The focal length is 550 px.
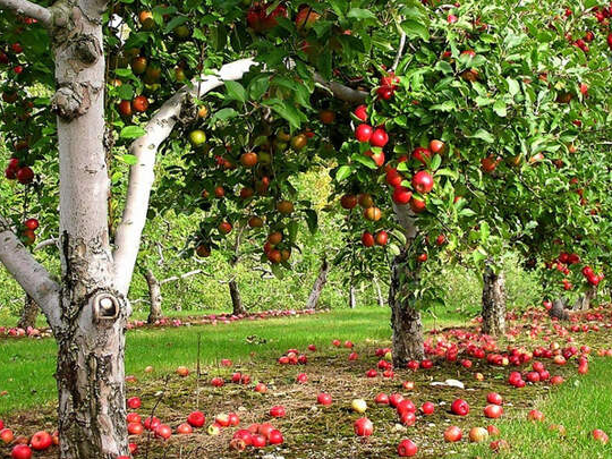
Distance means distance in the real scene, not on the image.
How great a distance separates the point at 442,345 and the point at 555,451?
4.79 m

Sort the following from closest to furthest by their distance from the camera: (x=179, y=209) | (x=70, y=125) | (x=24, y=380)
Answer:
(x=70, y=125)
(x=179, y=209)
(x=24, y=380)

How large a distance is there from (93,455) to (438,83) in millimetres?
2845

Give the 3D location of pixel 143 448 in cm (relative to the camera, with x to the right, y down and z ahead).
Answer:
(-109, 146, 366)

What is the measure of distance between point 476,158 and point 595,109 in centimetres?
188

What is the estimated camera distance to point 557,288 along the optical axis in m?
6.58

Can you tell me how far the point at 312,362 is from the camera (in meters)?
7.44

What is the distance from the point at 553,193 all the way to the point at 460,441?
2011mm

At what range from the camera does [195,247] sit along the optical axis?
519 centimetres

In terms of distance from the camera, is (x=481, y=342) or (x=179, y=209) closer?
(x=179, y=209)

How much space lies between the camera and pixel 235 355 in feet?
27.0

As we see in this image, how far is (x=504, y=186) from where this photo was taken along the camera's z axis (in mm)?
4569

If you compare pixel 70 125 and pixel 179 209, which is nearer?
pixel 70 125

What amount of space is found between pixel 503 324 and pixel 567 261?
5.17 metres

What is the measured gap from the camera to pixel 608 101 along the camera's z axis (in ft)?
14.7

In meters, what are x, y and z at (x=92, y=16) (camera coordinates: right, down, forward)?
(-1.13, -1.12, 2.89)

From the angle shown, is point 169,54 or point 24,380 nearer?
point 169,54

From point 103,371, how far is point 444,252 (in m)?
2.96

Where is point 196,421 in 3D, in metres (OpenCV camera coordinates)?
(-0.83, 1.46, 4.16)

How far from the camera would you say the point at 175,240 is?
15940 millimetres

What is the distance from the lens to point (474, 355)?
7.09 meters

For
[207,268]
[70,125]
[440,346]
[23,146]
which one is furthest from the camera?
[207,268]

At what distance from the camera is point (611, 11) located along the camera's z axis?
5287 mm
